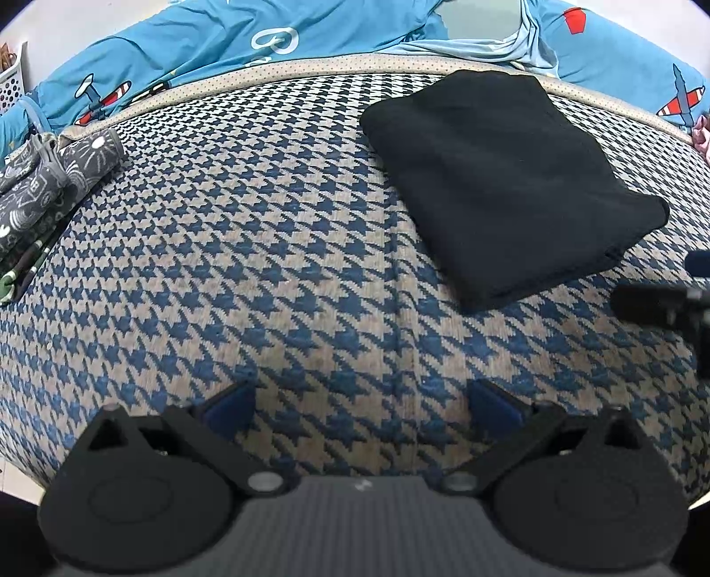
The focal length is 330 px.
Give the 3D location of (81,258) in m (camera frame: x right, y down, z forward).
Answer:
(-0.257, -0.043, 0.218)

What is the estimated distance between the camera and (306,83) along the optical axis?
36.2cm

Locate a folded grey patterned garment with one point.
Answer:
(49, 181)

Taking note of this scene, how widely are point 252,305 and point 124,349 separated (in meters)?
0.09

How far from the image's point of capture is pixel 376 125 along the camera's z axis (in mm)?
239

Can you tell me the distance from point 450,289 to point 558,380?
0.261 ft

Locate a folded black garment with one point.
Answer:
[501,177]

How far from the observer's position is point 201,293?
0.622 ft

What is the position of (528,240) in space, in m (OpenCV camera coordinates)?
(0.092, -0.036, 0.166)

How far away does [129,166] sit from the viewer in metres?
0.30

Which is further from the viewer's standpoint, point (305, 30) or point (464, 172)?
point (305, 30)

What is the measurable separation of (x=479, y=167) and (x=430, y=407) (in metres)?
0.16

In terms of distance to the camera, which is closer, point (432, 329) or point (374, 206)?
point (432, 329)

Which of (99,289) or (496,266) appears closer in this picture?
(496,266)

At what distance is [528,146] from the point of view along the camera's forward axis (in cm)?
20.9

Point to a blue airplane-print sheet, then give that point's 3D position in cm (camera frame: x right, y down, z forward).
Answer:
[266, 40], at (-14.6, -40.0, 36.2)

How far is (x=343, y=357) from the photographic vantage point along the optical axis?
16.2cm

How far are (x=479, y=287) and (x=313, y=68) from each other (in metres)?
0.41

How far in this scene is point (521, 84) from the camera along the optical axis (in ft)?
0.76

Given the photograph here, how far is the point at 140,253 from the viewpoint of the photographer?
0.22 metres
